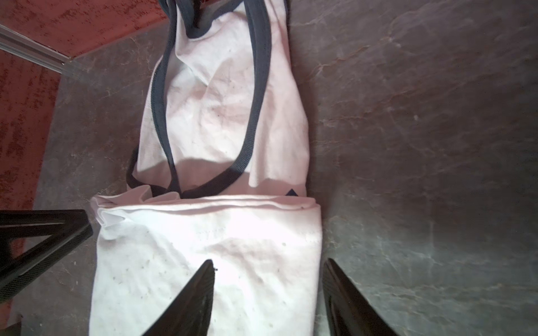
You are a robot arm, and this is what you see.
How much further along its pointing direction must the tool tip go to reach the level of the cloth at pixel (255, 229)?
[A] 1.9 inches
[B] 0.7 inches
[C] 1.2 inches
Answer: [A]
